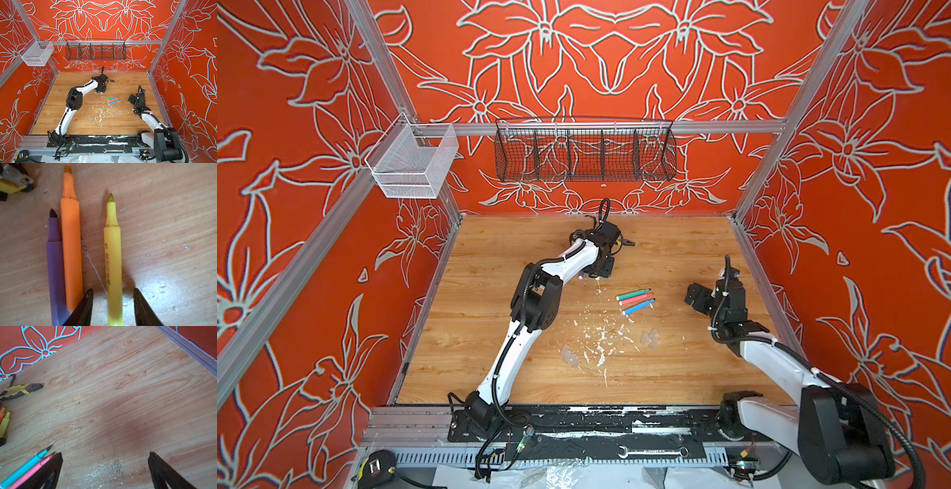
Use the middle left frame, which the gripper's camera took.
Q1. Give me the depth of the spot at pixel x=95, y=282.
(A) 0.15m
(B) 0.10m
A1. (B)

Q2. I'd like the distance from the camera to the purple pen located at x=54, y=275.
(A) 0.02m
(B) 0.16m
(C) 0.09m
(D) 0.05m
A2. (C)

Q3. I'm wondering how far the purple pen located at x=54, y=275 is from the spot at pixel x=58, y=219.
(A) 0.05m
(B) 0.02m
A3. (A)

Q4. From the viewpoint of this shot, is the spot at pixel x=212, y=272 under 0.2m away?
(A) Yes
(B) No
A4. (A)

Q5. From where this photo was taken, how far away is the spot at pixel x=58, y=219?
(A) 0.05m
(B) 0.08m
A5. (B)

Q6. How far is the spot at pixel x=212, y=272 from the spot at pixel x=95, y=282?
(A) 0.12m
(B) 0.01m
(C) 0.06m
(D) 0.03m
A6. (A)

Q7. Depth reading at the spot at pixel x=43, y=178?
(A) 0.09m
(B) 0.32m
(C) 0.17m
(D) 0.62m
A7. (A)

